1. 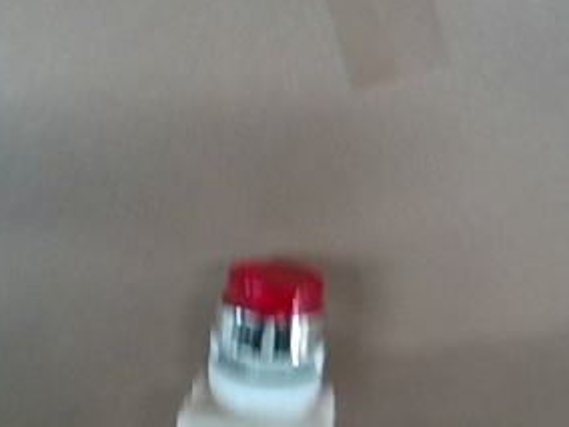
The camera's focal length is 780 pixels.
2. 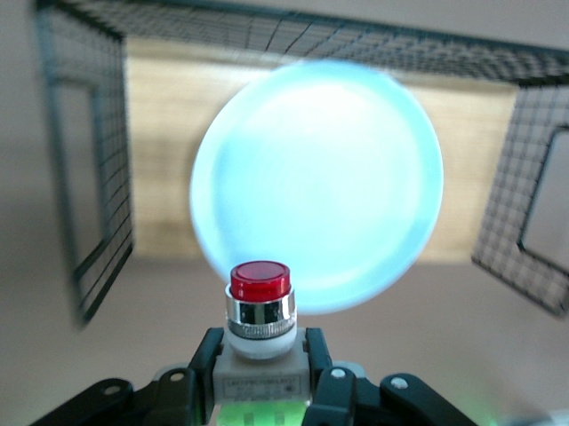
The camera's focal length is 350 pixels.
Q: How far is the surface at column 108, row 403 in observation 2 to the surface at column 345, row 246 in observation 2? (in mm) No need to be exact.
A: 216 mm
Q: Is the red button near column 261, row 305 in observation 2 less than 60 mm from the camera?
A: no
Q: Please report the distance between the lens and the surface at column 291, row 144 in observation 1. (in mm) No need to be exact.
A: 196 mm
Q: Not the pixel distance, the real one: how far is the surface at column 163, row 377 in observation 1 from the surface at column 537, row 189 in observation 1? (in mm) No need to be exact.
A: 111 mm
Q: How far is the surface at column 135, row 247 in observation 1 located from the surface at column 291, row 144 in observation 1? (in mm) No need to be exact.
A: 49 mm
